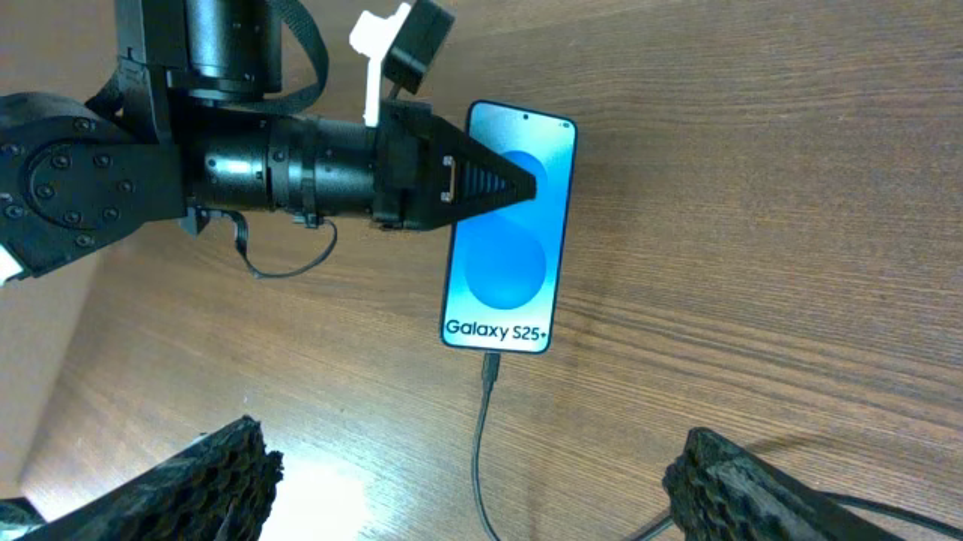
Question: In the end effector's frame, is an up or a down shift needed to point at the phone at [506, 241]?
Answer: down

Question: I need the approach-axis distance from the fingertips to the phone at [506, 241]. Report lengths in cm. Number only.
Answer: 22.1

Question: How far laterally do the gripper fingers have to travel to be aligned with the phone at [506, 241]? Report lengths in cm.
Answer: right 1.7

